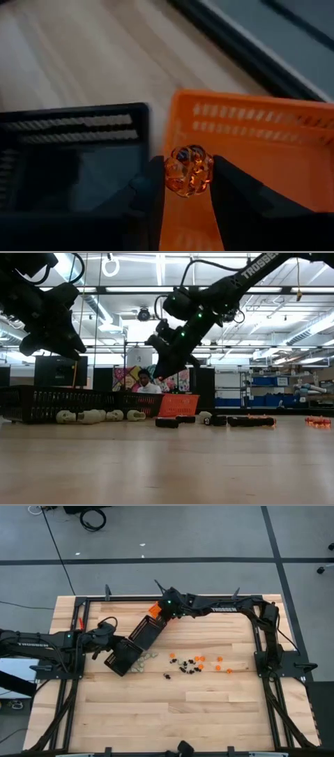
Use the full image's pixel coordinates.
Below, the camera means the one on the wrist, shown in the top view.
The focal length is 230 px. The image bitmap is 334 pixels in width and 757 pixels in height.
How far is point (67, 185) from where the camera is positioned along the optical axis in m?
0.210

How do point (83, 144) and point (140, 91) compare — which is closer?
point (83, 144)

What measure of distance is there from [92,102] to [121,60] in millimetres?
63

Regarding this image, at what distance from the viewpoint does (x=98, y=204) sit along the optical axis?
0.200 metres

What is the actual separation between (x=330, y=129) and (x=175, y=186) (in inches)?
5.97

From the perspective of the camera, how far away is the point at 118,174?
0.210m

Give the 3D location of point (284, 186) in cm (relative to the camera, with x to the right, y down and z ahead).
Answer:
(10.1, 5.2, 19.4)

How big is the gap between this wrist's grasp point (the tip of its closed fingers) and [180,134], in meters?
0.100

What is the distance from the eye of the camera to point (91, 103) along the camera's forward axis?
246 millimetres

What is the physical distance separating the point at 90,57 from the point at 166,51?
0.304ft

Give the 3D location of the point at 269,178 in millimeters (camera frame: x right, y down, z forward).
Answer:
(90, 47, 198)

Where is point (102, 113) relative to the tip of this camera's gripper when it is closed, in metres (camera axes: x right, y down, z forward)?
(-0.062, -0.029, 0.074)

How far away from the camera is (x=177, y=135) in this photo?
7.52 inches

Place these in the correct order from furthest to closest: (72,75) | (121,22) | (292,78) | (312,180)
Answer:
(121,22) > (72,75) > (292,78) > (312,180)

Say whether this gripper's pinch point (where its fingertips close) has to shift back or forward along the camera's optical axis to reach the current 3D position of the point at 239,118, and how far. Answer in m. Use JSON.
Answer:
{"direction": "forward", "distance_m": 0.081}

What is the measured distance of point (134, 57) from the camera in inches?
10.52

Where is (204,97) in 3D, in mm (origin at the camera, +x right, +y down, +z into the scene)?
(29, -22, 175)

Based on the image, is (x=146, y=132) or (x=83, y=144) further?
(x=83, y=144)

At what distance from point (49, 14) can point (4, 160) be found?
0.216 meters

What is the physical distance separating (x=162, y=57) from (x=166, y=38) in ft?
0.096

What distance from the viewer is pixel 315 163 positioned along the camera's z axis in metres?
0.198

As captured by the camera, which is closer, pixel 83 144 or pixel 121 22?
pixel 83 144

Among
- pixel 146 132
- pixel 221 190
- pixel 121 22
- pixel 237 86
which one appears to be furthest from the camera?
pixel 121 22

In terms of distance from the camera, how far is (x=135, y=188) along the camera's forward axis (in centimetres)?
7.1

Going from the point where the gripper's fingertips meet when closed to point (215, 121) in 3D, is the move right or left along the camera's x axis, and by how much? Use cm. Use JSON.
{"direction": "right", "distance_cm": 3.4}

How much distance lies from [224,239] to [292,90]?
179 mm

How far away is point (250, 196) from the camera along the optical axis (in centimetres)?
6.6
